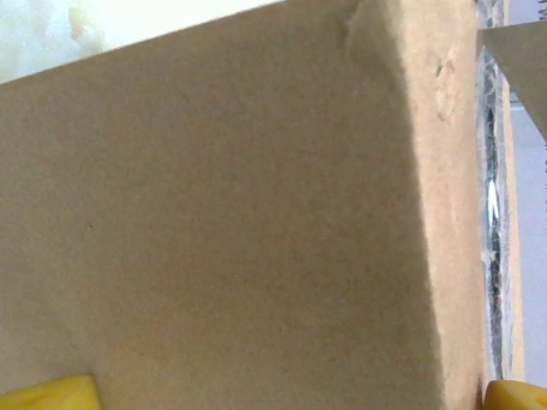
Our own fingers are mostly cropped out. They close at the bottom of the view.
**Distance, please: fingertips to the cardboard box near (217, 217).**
The fingertips are 0.048m from the cardboard box near (217, 217).

